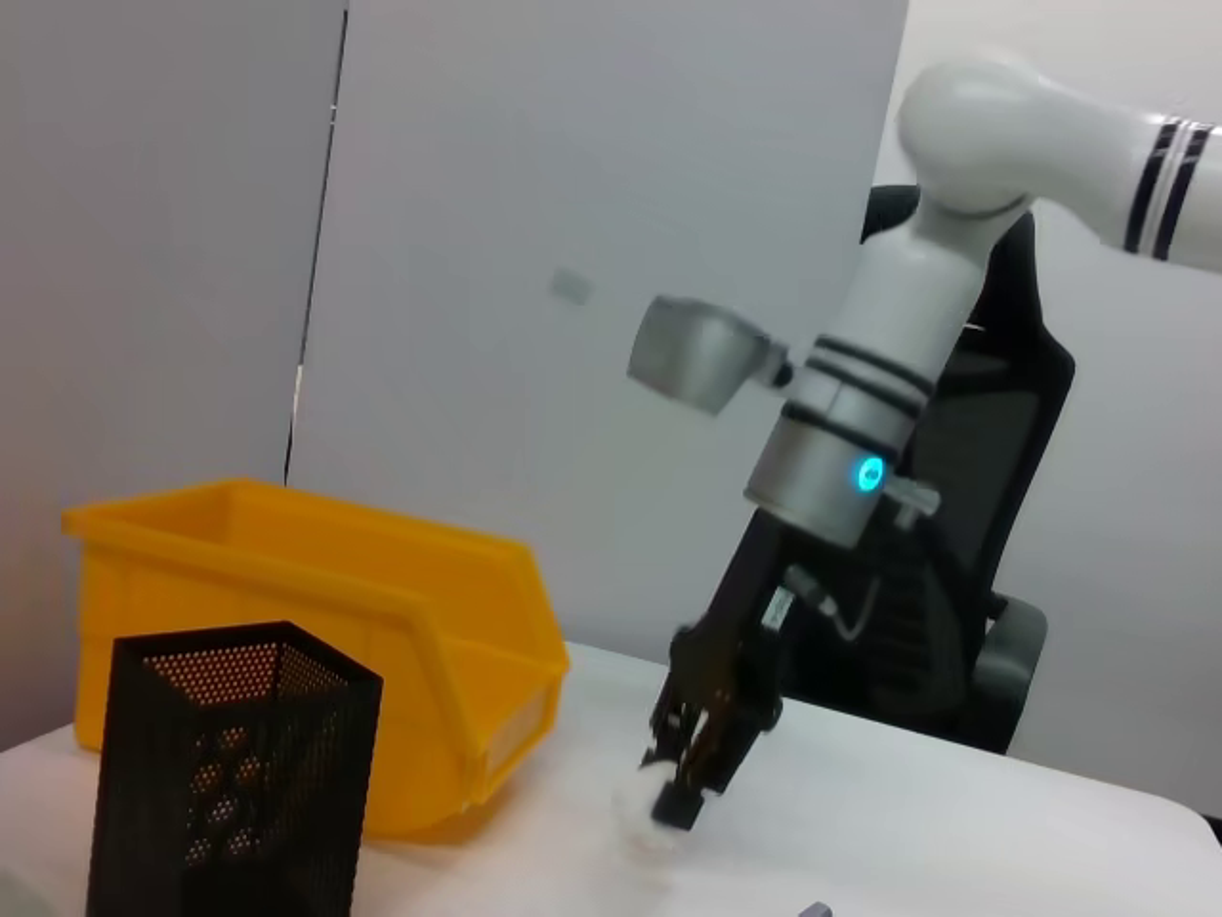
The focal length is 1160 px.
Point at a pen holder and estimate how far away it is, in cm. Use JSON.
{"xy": [239, 726], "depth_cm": 38.6}
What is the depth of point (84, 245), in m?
0.61
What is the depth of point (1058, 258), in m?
2.08
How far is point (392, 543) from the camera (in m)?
0.64
